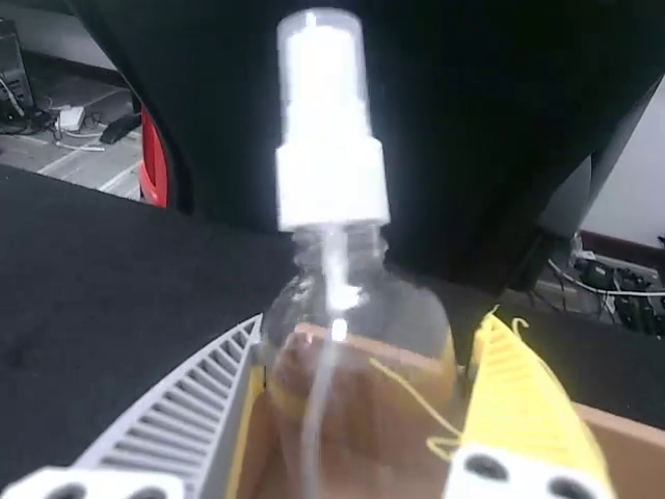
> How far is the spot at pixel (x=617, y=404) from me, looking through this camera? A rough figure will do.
It's 8 in away.
